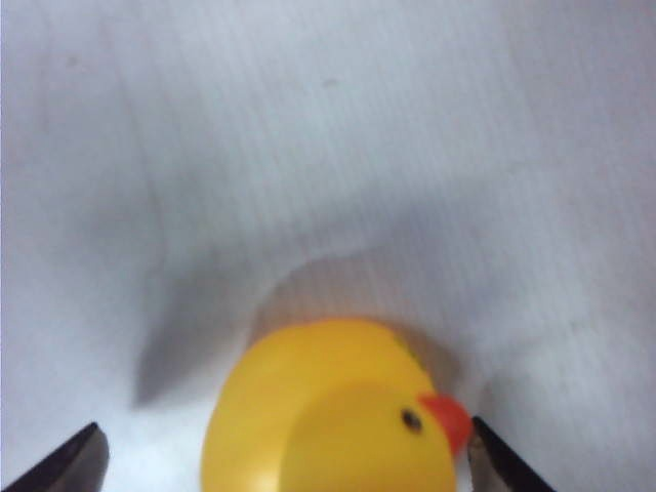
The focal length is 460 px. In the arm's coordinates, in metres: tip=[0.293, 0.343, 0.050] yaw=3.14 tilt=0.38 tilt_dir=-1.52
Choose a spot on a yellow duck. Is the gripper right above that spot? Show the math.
Yellow duck: at (329, 407)
Spot straight below the gripper: (290, 425)
Gap right in the picture ≈ 0.008 m
Gap up in the picture ≈ 0.013 m
Picture right, in the arm's axes = (cos(yaw), sin(yaw)) = (cos(3.14), sin(3.14)) = (-1.000, 0.002)
Picture up, in the arm's axes = (-sin(yaw), cos(yaw)) = (-0.002, -1.000)
Move = gap right × picture right + gap up × picture up = 0.008 × (-1.000, 0.002) + 0.013 × (-0.002, -1.000) = (-0.008, -0.013) m
Goal = tip + move = (0.293, 0.343) + (-0.008, -0.013) = (0.285, 0.330) m
Distance to move = √((-0.008)² + (-0.013)²) = 0.015 m
Lined up (within 0.02 m)? 0.015 < 0.02, so yes
